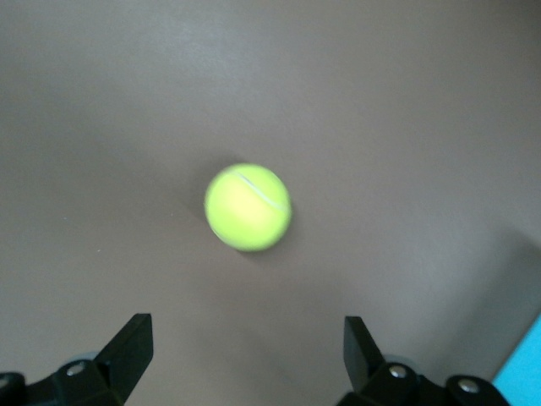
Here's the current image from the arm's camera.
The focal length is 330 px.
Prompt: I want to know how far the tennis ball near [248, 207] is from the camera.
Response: 24.6 cm

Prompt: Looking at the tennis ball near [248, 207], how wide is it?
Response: 7.2 cm

